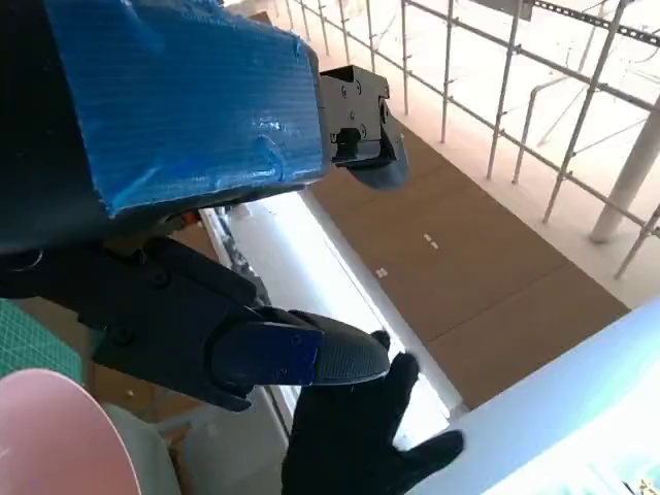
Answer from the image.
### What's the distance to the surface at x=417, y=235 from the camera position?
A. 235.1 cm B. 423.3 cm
A

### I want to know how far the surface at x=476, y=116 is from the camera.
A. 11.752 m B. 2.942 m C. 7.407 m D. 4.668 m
B

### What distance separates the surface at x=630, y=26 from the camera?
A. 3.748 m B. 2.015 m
B

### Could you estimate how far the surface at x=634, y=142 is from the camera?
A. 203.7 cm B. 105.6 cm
A

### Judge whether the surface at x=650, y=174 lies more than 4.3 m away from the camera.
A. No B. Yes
A

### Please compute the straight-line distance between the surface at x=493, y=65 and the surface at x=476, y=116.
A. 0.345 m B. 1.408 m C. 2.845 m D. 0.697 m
A

